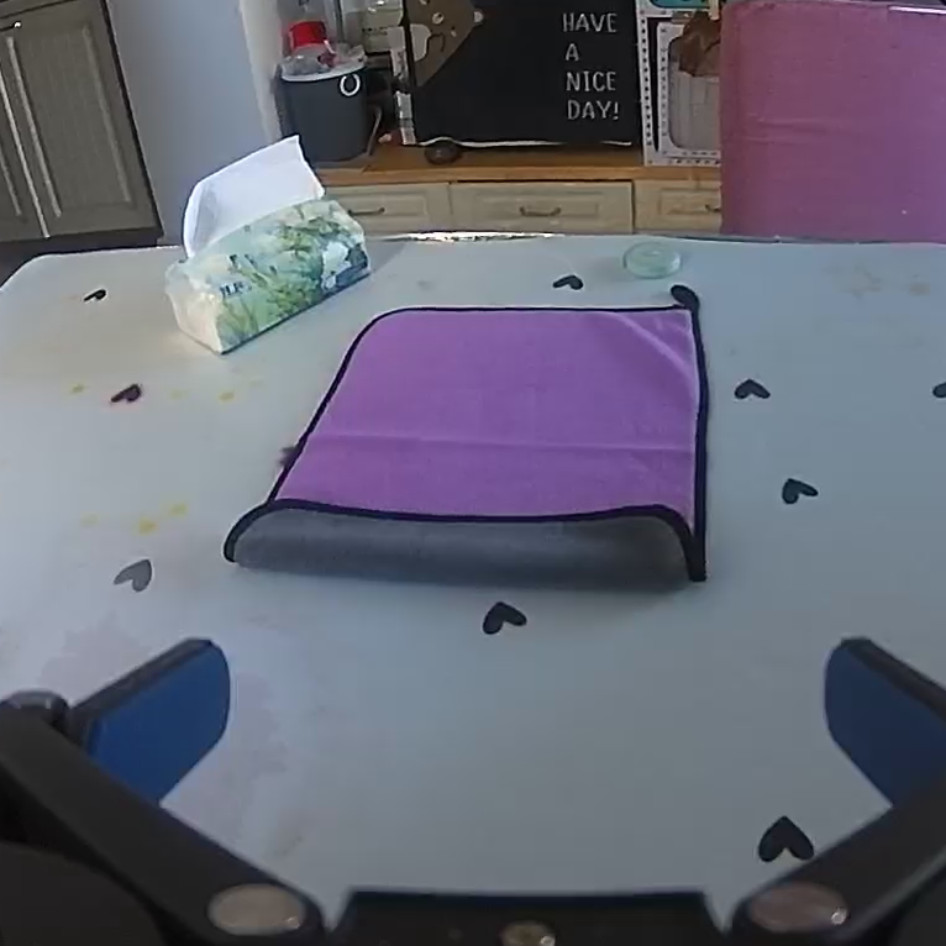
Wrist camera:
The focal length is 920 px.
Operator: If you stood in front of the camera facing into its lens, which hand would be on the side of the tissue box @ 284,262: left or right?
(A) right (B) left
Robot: A
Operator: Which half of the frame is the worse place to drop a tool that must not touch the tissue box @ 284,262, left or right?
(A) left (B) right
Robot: A
